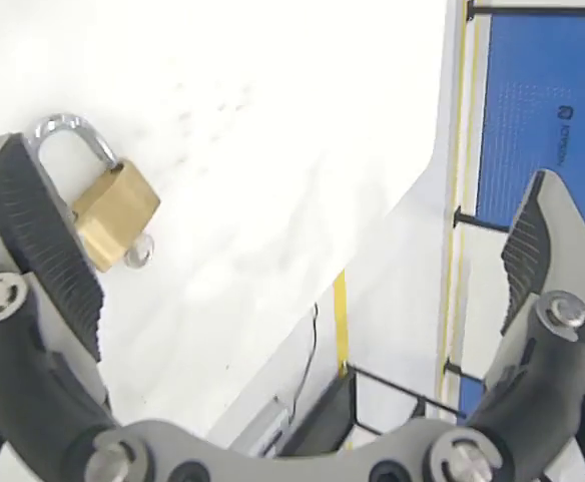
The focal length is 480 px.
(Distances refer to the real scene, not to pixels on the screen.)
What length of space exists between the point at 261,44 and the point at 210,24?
5.0 cm

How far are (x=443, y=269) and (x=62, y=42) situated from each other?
3871 mm

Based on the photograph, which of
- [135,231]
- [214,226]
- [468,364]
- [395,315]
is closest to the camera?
[135,231]

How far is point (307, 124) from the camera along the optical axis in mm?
372

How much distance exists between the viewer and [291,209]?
39.3cm

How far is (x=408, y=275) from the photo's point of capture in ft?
10.227

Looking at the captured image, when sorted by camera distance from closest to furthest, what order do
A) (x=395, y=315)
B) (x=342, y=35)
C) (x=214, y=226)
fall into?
(x=214, y=226)
(x=342, y=35)
(x=395, y=315)

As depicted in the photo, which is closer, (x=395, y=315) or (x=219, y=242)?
(x=219, y=242)

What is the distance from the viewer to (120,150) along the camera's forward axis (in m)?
0.233

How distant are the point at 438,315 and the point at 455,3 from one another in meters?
2.411

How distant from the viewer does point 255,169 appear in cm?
33.3

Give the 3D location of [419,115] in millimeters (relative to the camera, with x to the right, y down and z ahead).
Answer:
(168, -163, 613)

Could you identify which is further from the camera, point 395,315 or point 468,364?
point 468,364

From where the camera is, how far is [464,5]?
2.752 metres

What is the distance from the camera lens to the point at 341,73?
391 mm

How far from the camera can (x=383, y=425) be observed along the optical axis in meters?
3.224

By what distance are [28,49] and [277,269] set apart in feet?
0.864

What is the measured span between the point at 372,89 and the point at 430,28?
173 millimetres

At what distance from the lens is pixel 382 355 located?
3.082 m

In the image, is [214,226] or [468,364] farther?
[468,364]

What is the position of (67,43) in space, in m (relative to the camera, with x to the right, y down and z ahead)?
(-0.096, -0.082, 0.192)

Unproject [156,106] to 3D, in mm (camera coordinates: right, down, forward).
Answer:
(-71, -69, 242)

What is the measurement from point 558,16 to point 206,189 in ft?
9.965
